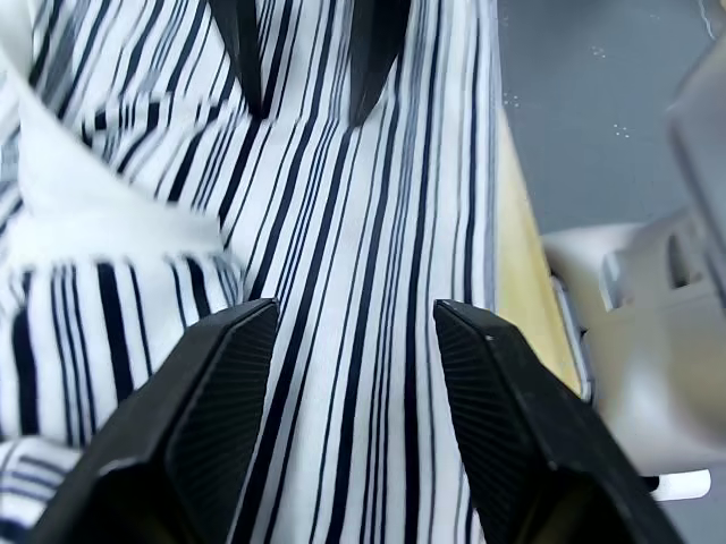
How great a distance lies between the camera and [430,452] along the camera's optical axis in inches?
4.40

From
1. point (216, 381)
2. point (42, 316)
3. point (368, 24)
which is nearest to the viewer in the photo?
point (216, 381)

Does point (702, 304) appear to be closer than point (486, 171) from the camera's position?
Yes

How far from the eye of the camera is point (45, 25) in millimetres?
147

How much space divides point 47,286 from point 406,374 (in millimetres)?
111

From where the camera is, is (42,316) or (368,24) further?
(368,24)

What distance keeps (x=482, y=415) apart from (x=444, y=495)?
2.25 inches

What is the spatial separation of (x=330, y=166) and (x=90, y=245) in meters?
0.089

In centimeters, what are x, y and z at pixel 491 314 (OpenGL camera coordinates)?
(2.9, -0.6, -8.0)

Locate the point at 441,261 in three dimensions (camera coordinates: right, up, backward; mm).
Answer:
(31, 12, -138)

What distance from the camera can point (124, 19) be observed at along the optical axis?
0.155 metres

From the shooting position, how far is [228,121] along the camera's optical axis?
14.8 centimetres

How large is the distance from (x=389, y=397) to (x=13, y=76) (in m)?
0.187

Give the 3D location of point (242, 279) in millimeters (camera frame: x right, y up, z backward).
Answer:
(-45, 4, -125)

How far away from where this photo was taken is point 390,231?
140mm

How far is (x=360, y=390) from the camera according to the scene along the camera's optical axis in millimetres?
115

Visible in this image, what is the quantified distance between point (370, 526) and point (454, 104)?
176 mm

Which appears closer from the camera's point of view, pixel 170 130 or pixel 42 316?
pixel 42 316

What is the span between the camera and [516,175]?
16.1 centimetres

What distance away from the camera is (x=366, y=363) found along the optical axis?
0.392 feet

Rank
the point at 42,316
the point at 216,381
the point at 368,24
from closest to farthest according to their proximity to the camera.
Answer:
the point at 216,381
the point at 42,316
the point at 368,24

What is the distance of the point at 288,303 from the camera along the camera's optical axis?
12.3 centimetres

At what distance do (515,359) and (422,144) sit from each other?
0.401 feet
